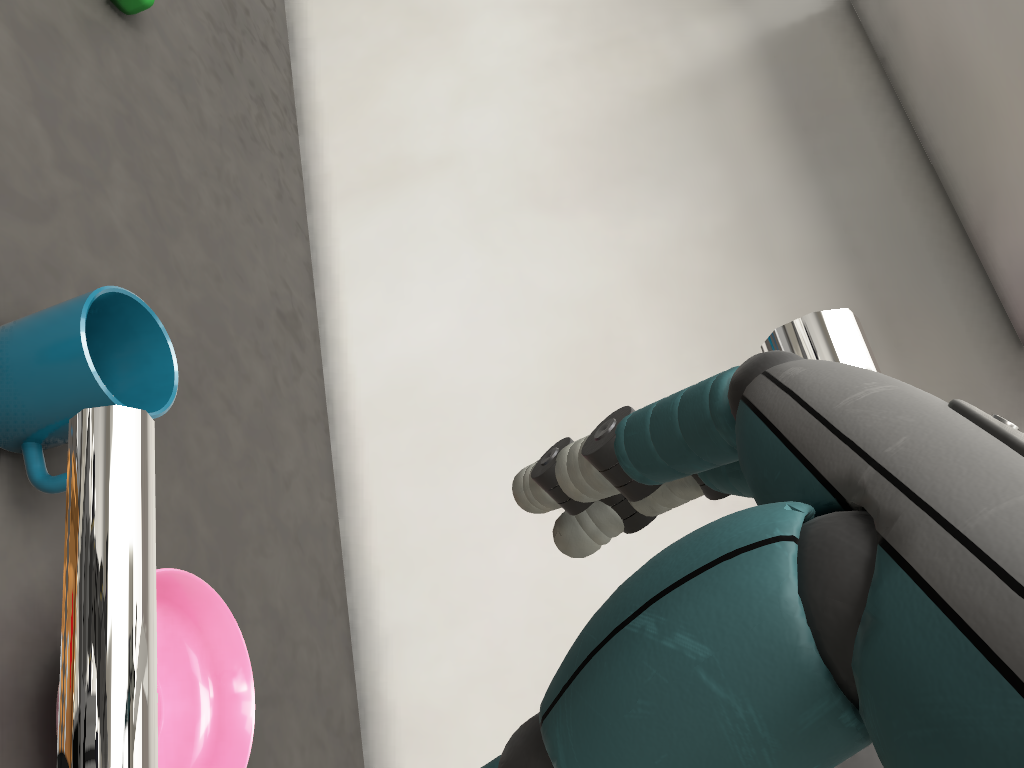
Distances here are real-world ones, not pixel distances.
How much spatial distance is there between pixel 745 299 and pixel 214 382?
22.81 inches

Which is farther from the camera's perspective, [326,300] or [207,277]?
[326,300]

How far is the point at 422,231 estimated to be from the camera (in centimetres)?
107.3

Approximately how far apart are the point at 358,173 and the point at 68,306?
2.320ft

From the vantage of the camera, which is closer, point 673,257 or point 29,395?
point 29,395

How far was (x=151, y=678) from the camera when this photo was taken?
0.183 metres

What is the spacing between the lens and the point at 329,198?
113.8cm

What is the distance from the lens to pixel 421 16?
1.211m

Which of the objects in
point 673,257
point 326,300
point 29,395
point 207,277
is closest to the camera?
point 29,395

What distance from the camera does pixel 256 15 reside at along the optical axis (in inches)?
44.96

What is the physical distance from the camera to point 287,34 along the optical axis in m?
1.246

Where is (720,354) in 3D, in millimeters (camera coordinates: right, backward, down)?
(235, -899, -33)

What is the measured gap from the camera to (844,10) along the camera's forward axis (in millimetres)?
1007

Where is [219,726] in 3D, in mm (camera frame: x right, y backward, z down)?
(-215, -586, 251)

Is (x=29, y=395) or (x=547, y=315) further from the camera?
(x=547, y=315)

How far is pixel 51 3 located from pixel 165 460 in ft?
1.334

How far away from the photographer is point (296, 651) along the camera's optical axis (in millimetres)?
769

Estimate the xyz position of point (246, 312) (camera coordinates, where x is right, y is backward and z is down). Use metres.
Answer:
(-0.288, -0.864, -0.077)

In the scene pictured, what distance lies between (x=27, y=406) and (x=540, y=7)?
0.933 meters

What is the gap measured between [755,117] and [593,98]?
0.705 ft

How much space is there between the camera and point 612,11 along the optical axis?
1111mm

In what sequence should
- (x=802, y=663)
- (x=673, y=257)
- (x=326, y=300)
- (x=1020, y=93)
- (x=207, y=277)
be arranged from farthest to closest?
(x=326, y=300) → (x=673, y=257) → (x=207, y=277) → (x=1020, y=93) → (x=802, y=663)

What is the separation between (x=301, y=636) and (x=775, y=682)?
2.567 feet
